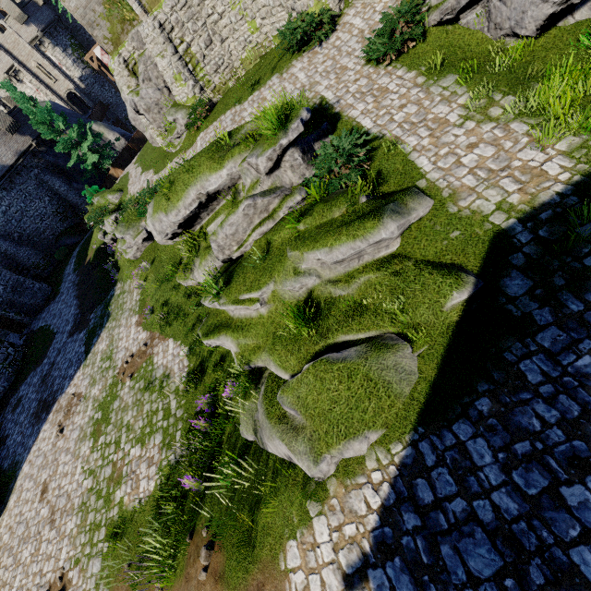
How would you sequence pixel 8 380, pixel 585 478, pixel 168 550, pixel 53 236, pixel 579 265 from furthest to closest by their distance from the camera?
pixel 53 236 → pixel 8 380 → pixel 168 550 → pixel 579 265 → pixel 585 478

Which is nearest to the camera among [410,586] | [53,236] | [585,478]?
[585,478]

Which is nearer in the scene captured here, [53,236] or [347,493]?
[347,493]

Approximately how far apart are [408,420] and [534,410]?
1702mm

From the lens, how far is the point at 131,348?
14.7 meters

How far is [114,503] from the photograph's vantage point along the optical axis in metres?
10.3

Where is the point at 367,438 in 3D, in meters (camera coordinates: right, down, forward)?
(1.21, 2.41, 4.99)

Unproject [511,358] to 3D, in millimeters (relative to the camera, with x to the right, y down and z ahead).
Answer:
(3301, 968, 4523)

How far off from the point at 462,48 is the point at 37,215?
4071cm

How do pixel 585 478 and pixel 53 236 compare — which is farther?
pixel 53 236

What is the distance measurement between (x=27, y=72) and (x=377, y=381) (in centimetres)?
5861

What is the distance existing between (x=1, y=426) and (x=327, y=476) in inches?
1012

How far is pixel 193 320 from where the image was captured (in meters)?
13.0

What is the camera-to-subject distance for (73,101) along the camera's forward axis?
144 feet

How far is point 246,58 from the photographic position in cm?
1516

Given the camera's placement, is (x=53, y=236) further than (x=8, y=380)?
Yes

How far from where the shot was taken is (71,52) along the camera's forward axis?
3984 cm

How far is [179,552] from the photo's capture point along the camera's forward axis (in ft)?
24.3

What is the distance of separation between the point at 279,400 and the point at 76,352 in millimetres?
17979

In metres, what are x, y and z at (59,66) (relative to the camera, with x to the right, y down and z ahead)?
(-31.79, -30.79, 39.81)

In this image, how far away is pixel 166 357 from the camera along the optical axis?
1273 cm

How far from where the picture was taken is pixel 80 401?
14.9 m

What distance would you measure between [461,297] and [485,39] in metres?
7.88
